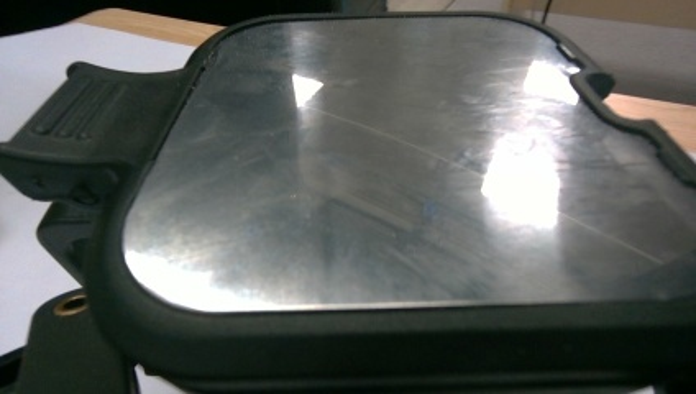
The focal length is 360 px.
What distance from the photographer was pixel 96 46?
0.353 m

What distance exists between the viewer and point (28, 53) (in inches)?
13.91

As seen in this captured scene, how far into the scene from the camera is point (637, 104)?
0.240 m

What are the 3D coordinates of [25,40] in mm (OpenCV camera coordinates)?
(-342, -166, 378)

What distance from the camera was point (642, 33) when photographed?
1.325 m

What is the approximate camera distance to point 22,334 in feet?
0.490

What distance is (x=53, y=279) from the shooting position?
16.7 centimetres

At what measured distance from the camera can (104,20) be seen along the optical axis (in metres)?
0.448

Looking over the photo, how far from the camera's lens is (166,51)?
0.334 meters

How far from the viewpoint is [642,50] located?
50.63 inches
